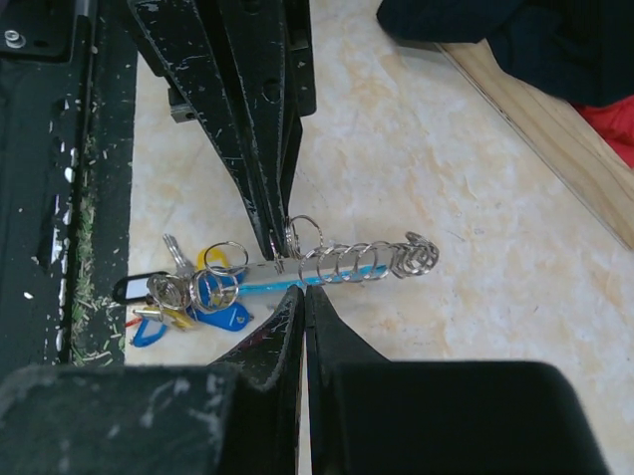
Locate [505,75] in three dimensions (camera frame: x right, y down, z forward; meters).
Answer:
(0.182, -0.157, 0.375)

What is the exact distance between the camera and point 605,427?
1.162ft

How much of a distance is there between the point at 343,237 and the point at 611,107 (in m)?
0.287

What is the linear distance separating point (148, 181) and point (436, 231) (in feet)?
0.836

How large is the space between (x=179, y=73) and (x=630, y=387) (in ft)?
1.532

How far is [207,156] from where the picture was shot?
1.087 feet

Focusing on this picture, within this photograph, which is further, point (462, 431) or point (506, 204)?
point (506, 204)

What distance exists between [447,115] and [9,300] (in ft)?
1.338

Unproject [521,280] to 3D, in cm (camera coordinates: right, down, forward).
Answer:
(19.6, 4.1, 37.1)

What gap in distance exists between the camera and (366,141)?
0.369m

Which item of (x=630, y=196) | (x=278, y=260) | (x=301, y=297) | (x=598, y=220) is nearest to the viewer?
(x=301, y=297)

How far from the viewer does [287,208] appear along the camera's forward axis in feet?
0.650

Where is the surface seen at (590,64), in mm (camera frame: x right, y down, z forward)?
(237, -150, 335)

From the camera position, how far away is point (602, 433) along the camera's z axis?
1.160ft

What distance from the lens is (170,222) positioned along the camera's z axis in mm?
312

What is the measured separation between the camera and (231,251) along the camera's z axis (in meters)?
0.317

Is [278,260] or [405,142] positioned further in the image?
[405,142]

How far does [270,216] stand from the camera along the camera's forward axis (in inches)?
7.14

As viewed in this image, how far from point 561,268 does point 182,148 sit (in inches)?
14.81

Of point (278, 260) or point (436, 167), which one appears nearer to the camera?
point (278, 260)

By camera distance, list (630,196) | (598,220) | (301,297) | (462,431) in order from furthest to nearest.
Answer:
(598,220) → (630,196) → (301,297) → (462,431)

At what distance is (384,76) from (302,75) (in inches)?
9.12

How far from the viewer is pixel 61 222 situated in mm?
292
